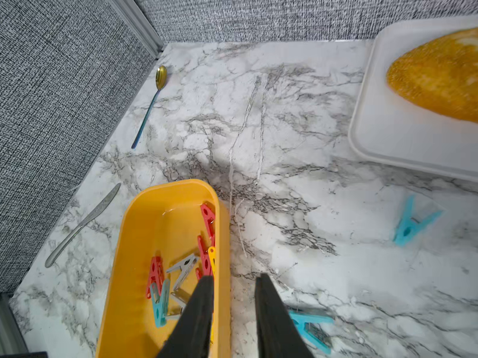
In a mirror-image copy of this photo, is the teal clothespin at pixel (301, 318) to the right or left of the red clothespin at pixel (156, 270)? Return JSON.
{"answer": "left"}
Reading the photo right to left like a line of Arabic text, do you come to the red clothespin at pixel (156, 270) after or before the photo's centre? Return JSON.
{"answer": "after"}
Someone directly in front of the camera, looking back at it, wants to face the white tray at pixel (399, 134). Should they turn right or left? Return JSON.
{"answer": "left"}
